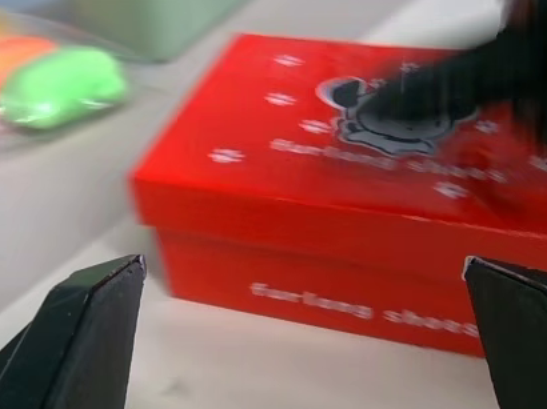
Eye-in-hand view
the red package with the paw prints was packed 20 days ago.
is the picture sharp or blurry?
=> it's fairly blurry, with soft edges and smeared detail.
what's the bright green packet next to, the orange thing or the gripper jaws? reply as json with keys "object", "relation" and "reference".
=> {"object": "bright green packet", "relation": "next to", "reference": "orange thing"}
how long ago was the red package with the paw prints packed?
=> 20 days ago
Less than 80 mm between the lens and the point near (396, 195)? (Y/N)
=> N
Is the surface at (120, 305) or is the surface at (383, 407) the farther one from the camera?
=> surface at (383, 407)
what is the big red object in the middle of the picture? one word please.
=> box
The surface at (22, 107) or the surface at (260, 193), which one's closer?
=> surface at (260, 193)
